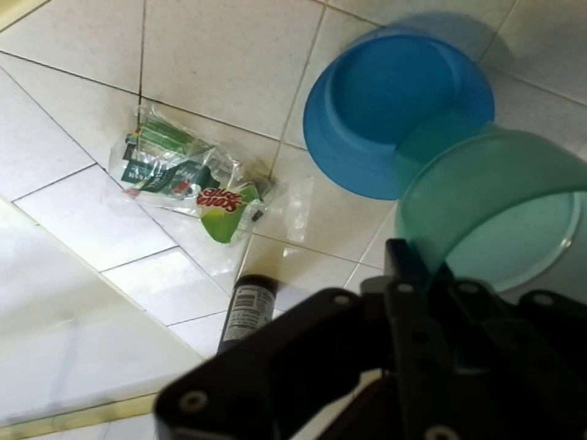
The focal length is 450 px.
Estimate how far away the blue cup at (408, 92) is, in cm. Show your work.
Actual size ≈ 12.0 cm
Endpoints: (319, 167), (459, 51)
Size in the image = √((459 - 319)² + (167 - 51)²) = 182 px
Depth = focal length × actual size / size in the image = 450 × 12.0 / 182 = 29.7 cm
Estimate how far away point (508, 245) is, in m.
0.218
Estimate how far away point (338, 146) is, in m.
0.329
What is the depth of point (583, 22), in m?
0.282
